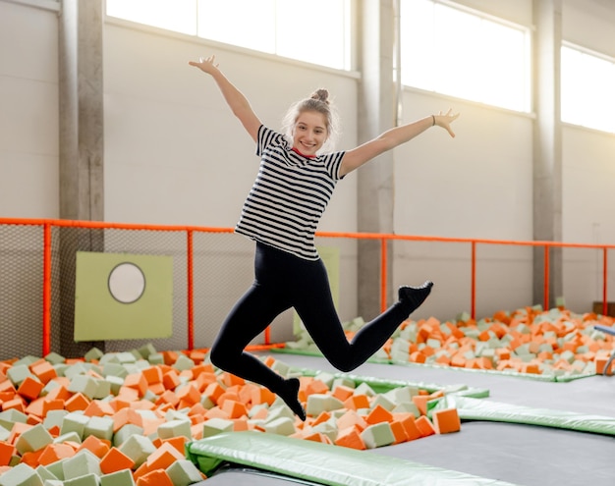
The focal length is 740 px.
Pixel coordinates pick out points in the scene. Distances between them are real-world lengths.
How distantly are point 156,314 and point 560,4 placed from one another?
7.60m

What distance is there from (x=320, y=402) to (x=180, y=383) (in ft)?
3.77

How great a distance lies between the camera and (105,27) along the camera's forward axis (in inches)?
250

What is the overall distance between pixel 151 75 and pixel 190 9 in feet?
2.65

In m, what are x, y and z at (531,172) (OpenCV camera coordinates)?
(3.18, -1.00, 10.43)

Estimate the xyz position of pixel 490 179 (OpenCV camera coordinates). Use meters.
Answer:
(2.43, -0.85, 9.77)

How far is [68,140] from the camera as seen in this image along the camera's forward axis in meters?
6.06

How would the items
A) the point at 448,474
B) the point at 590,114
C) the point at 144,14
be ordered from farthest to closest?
the point at 590,114 > the point at 144,14 > the point at 448,474

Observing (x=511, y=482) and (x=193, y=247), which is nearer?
(x=511, y=482)

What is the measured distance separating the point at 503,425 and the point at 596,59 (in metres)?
9.58

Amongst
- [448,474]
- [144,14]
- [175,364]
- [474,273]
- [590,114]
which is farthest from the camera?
[590,114]

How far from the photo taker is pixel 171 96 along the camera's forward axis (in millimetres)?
6793

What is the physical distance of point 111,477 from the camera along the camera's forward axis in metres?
2.59

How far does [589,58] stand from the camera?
1138 cm

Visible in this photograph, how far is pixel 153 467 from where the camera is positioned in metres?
2.78

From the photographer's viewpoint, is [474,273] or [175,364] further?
[474,273]

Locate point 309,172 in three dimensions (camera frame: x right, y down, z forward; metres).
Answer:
(0.01, -0.23, 2.44)

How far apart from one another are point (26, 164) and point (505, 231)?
637 cm

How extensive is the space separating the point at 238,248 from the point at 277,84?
1777mm

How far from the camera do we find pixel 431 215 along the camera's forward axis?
9016 millimetres

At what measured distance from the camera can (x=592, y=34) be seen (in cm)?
1131

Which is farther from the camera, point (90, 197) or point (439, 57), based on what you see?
point (439, 57)

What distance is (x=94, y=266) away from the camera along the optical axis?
567 centimetres
